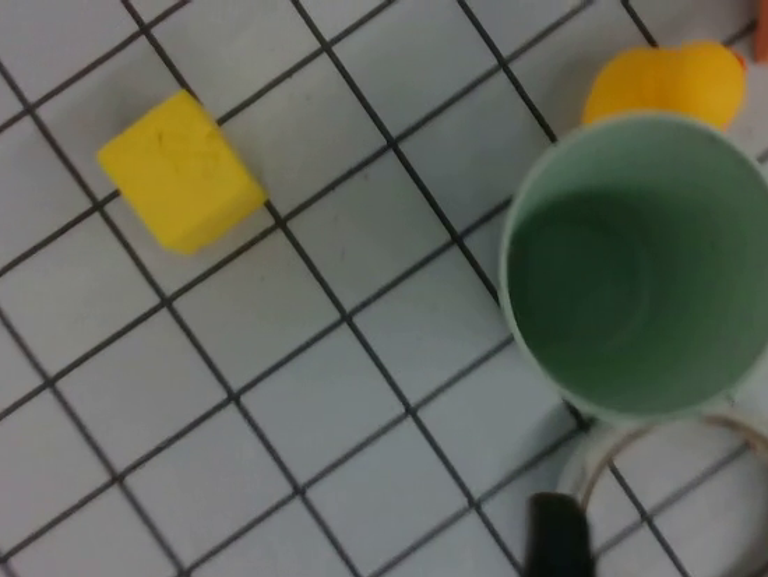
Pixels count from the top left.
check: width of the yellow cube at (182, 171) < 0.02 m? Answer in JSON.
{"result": false}

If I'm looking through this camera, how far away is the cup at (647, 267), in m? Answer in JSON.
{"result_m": 0.303}

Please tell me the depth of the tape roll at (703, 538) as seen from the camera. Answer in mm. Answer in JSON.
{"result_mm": 312}

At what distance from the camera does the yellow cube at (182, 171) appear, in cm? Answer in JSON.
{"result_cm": 28.0}

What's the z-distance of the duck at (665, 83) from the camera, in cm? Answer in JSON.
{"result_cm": 27.5}

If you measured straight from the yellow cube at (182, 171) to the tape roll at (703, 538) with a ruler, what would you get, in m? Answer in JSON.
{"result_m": 0.223}

